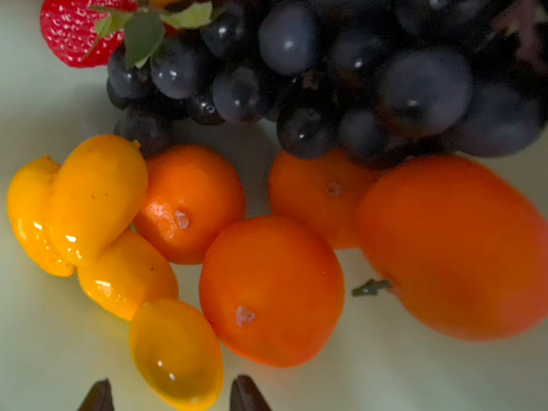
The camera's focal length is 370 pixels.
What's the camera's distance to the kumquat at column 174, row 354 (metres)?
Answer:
0.098 m
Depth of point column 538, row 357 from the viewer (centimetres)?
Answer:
10.8 cm
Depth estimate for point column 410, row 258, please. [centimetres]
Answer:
9.7 cm
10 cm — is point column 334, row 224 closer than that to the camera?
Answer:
no
